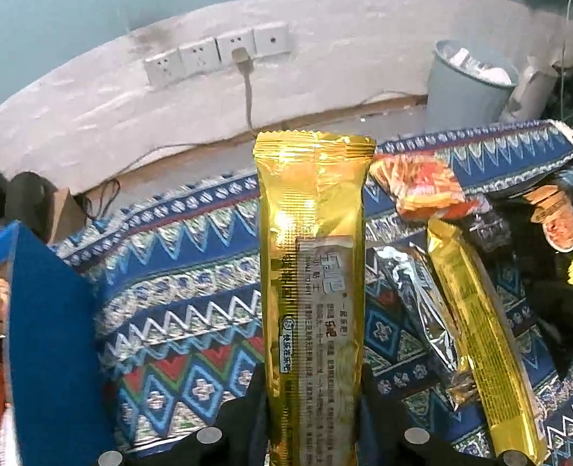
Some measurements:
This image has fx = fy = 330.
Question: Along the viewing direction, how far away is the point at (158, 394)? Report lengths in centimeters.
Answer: 20.2 cm.

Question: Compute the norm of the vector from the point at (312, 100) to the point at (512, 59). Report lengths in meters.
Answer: 0.753 m.

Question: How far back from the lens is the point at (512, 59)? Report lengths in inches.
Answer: 33.8 in.

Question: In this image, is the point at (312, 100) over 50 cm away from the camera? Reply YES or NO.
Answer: YES.

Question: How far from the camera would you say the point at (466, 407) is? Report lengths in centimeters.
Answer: 19.8 cm.

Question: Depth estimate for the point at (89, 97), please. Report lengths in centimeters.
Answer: 64.6 cm.

